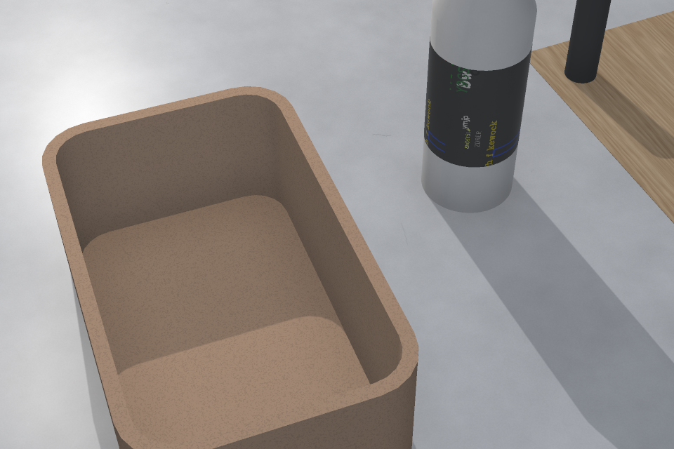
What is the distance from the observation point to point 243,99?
673 mm

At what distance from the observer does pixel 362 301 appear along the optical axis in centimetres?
59.3

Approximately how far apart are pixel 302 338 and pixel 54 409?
5.66 inches

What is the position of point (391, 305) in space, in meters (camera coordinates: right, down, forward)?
(0.027, 0.040, 0.556)

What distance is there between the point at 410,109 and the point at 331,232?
0.20 metres

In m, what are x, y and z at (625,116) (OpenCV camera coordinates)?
(0.202, -0.075, 0.786)

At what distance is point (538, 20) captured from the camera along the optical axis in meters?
0.87

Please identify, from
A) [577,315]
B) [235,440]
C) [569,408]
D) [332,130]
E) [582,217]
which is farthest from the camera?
[332,130]

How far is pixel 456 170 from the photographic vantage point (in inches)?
27.49

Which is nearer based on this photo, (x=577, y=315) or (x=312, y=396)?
(x=312, y=396)

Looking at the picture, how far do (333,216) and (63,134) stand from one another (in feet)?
0.55

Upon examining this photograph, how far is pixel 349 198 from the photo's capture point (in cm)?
73.3

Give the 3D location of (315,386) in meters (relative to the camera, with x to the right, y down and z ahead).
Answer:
(-0.012, 0.090, 0.625)

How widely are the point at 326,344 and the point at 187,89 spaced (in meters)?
0.26

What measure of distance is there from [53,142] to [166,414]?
0.553 ft

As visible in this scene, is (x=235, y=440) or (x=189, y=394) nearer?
(x=235, y=440)

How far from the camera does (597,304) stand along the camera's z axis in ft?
2.19

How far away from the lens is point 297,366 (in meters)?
0.63

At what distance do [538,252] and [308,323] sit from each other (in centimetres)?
15.3

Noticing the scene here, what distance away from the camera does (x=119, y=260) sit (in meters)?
0.69

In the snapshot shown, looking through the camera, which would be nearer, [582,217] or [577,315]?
[577,315]

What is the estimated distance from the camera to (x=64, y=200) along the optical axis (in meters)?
0.61

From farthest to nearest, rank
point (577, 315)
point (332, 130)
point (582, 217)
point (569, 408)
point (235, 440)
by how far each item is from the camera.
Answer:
point (332, 130) > point (582, 217) > point (577, 315) > point (569, 408) > point (235, 440)
